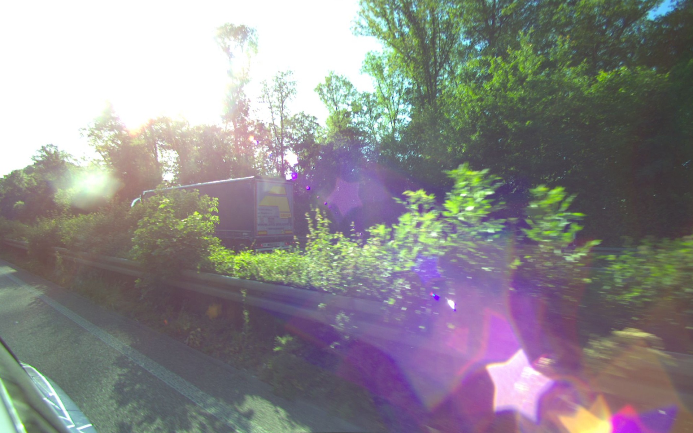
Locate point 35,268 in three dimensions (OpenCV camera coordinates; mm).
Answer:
(-9739, 1653, 11489)

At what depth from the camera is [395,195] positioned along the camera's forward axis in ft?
74.9

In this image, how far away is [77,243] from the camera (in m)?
9.27

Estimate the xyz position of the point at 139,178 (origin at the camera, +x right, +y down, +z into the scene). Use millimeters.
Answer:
(-30881, -5520, 55274)

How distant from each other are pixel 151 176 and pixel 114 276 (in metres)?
50.7

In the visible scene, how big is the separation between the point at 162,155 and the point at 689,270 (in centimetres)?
6484

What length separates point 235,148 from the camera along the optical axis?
5024 cm

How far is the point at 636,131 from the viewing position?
48.9 ft

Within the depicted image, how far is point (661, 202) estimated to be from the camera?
47.7 feet

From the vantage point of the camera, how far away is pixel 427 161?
23356 millimetres

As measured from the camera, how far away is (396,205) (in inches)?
898

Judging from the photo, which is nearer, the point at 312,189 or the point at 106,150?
the point at 312,189

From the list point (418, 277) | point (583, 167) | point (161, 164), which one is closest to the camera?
point (418, 277)

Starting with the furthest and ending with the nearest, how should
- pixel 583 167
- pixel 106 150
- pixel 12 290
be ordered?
pixel 106 150 > pixel 583 167 > pixel 12 290

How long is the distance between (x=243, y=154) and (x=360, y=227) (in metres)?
36.2

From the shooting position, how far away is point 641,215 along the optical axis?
1493 centimetres

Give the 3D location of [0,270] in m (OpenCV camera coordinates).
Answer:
(-11.14, 1.76, 11.76)

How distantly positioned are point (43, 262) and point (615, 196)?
2202cm

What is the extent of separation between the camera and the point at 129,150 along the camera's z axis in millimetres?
55081

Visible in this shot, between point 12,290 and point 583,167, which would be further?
point 583,167

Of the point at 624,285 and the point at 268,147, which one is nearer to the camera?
the point at 624,285

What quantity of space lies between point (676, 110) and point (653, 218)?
4.17 meters

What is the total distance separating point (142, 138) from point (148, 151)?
2118 millimetres
